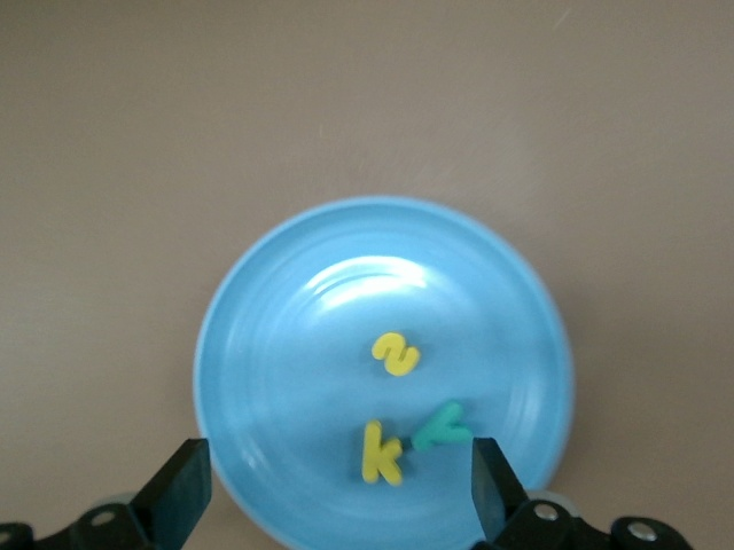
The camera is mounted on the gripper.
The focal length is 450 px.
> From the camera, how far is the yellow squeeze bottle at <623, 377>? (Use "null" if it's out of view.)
null
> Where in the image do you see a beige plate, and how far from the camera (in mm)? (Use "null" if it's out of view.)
null
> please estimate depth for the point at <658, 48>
251 mm
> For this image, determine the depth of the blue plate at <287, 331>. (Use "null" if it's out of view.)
256 mm
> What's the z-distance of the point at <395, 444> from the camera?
248 mm
